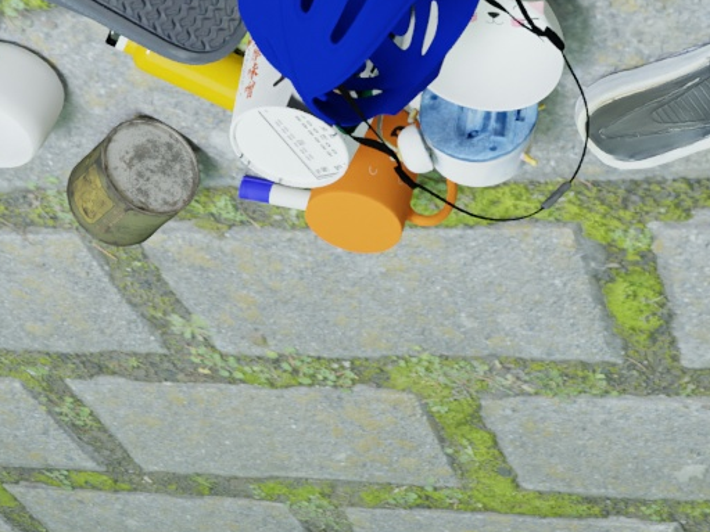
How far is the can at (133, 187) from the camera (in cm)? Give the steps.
Edge pixels: (185, 136), (89, 234)
Physical span ≈ 11.7 cm
Span in the image = √((185 - 89)² + (234 - 136)²) = 137 px
Focal length ≈ 1270 px
Distance = focal length · physical span / span in the image = 1270 · 11.7 / 137 = 108.5 cm
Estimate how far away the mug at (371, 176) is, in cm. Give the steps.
Edge pixels: (407, 111), (329, 243)
Physical span ≈ 12.3 cm
Span in the image = √((407 - 329)² + (243 - 111)²) = 153 px
Distance = focal length · physical span / span in the image = 1270 · 12.3 / 153 = 102.1 cm
